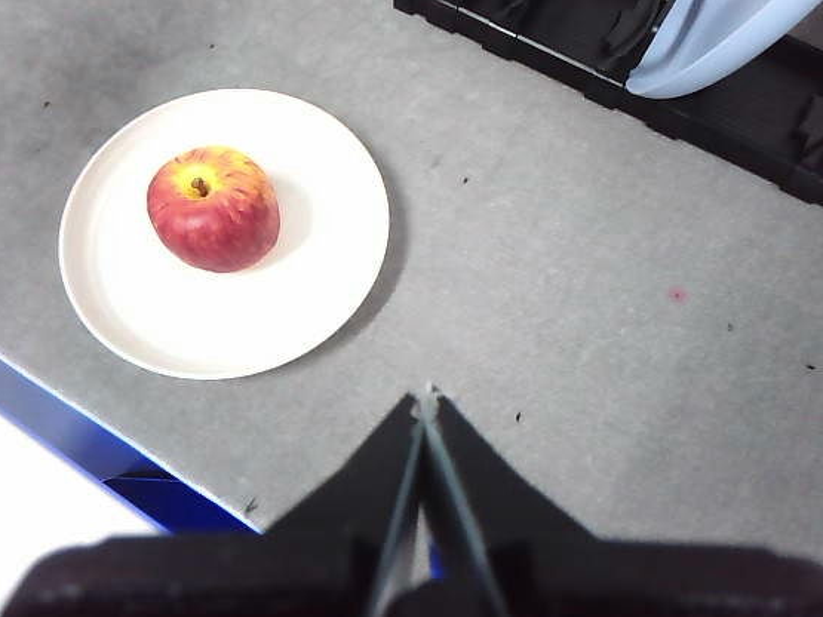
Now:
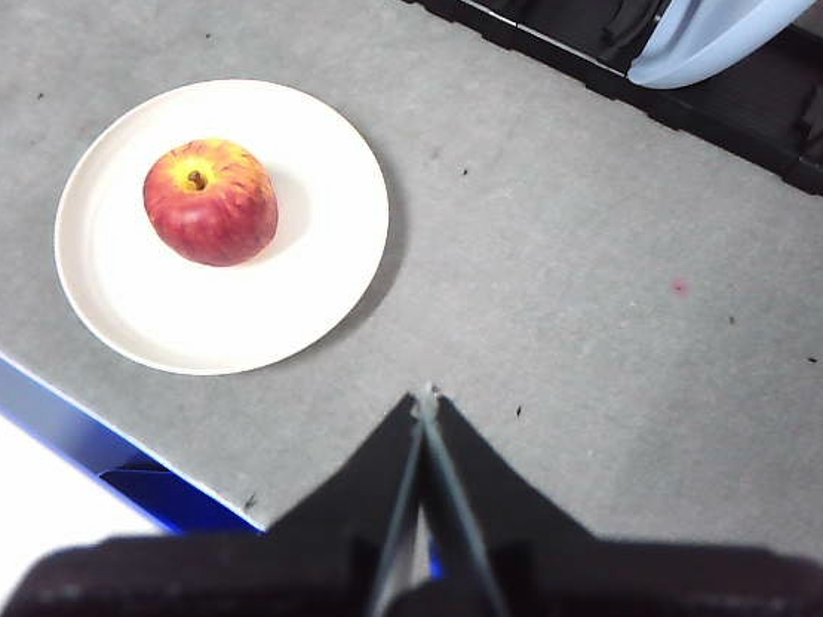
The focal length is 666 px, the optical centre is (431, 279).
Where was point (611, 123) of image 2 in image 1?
[610, 133]
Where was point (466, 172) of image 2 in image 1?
[466, 180]
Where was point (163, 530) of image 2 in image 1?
[162, 531]
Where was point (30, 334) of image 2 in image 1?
[33, 339]
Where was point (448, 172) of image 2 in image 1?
[449, 180]
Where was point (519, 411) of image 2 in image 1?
[519, 417]
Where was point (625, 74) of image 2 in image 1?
[623, 85]
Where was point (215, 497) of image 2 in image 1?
[216, 501]
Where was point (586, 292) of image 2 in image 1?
[585, 299]
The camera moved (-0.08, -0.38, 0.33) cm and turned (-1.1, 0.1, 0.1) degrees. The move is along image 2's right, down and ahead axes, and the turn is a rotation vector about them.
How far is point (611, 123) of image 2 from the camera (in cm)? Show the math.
Same point in image 1: (610, 133)
Lens distortion: small
Without the rotation = (610, 133) rotated by (1.1, -0.1, -0.1) degrees = (609, 119)
Shift in y = 119 − 123 = -4 px, too small to triangulate
Depth by eye ≈ 47.4 cm
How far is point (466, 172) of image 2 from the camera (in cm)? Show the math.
Same point in image 1: (466, 180)
Lens distortion: small
Without the rotation = (466, 180) rotated by (1.1, -0.1, -0.1) degrees = (465, 167)
Shift in y = 167 − 172 = -5 px, too small to triangulate
Depth by eye ≈ 45.6 cm
